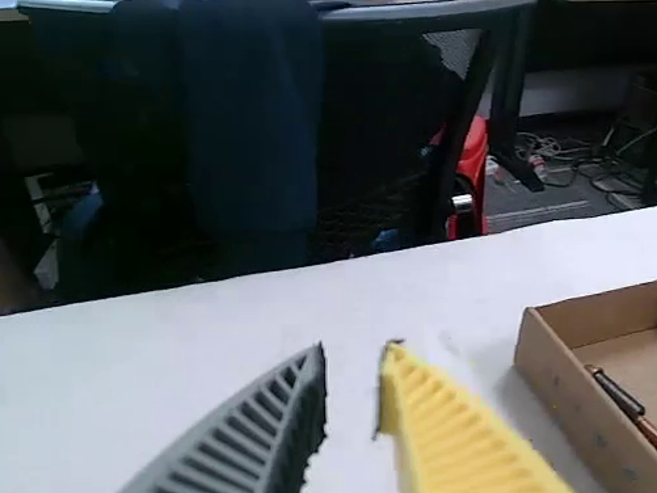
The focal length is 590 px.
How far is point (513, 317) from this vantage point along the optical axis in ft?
1.484

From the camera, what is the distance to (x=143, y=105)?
1.746ft

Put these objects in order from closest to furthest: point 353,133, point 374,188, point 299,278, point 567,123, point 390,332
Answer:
point 390,332, point 299,278, point 353,133, point 374,188, point 567,123

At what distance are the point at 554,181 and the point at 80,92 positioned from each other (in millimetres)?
2324

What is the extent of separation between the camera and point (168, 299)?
18.89 inches

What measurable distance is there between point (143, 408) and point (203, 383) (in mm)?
40

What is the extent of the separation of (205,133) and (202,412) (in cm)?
23.4

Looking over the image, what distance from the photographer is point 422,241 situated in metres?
0.893

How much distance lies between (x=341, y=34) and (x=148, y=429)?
365 millimetres

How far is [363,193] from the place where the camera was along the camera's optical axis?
2.496ft

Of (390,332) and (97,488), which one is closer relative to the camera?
(97,488)

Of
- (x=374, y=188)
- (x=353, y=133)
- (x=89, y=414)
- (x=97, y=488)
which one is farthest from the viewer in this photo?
(x=374, y=188)

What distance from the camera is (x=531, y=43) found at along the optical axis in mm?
2504

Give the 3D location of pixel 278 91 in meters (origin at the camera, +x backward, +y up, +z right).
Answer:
(-0.491, 0.128, -0.041)

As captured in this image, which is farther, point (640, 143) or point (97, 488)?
point (640, 143)

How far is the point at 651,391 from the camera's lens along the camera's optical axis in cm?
38.5

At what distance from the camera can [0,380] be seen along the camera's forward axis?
41.3 cm

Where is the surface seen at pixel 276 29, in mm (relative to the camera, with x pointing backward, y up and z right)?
(-471, 171, -41)

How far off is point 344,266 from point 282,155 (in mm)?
111

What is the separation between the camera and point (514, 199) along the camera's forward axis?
2414mm

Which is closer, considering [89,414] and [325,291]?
[89,414]

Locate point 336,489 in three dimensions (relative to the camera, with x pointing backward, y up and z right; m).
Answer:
(-0.336, -0.137, 0.005)

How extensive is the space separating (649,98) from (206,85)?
8.574 ft
